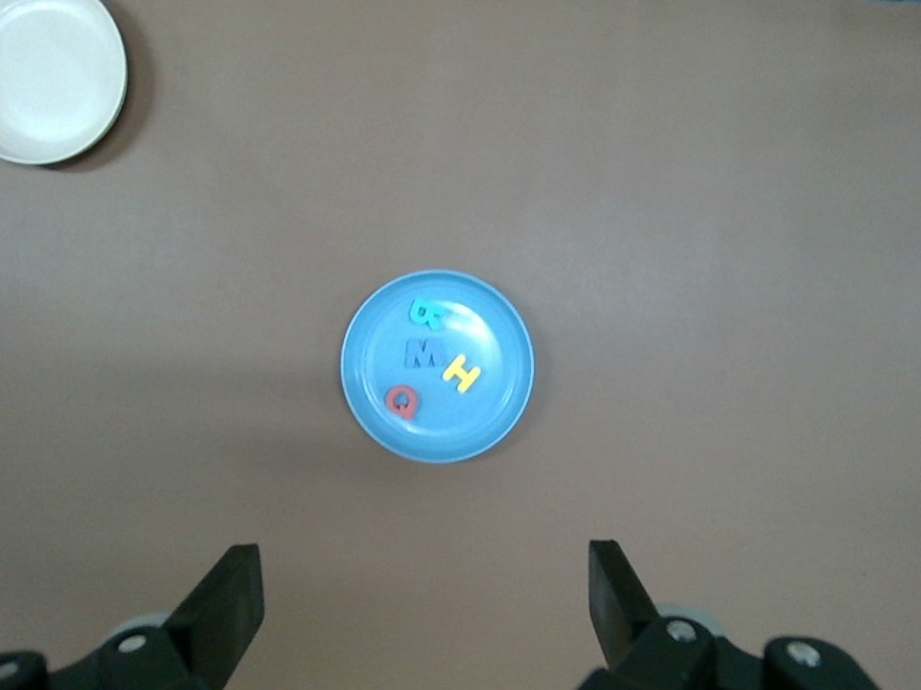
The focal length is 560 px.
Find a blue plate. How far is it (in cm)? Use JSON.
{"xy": [436, 348], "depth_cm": 58.4}
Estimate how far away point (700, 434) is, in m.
0.583
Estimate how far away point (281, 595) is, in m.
0.613
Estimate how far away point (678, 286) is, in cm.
57.7
